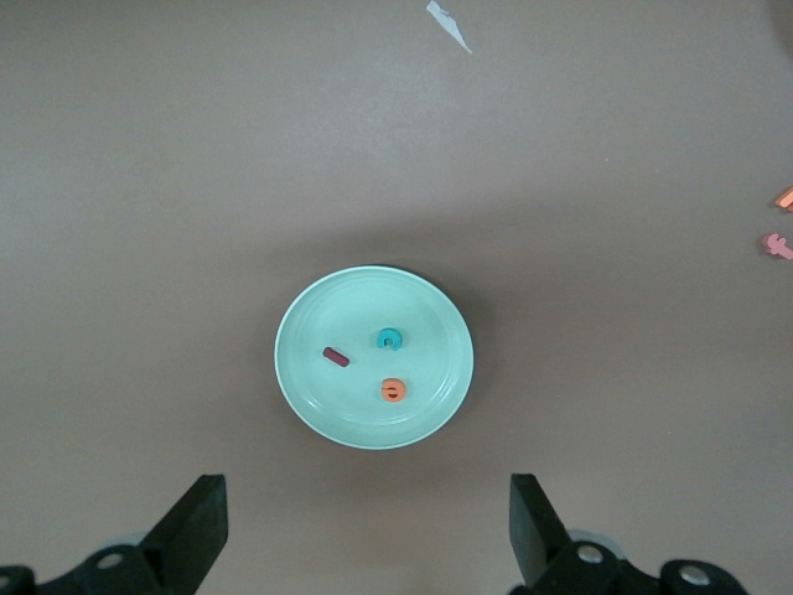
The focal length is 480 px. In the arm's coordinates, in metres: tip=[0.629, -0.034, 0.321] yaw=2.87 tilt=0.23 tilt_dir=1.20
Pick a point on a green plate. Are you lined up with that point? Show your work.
Green plate: at (428, 391)
Where the gripper would land: (396, 269)
Offset right in the picture ≈ 0.031 m
Offset up in the picture ≈ -0.134 m
Picture right, in the arm's axes = (cos(yaw), sin(yaw)) = (cos(2.87), sin(2.87)) = (-0.963, 0.268)
Picture up, in the arm's axes = (-sin(yaw), cos(yaw)) = (-0.268, -0.963)
Move = offset right × picture right + offset up × picture up = 0.031 × (-0.963, 0.268) + (-0.134) × (-0.268, -0.963) = (0.006, 0.137) m
Target = tip + move = (0.629, -0.034) + (0.006, 0.137) = (0.635, 0.103) m
Length of the move = √(0.006² + 0.137²) = 0.137 m
Lined up (within 0.02 m)? 0.137 ≥ 0.02, so no
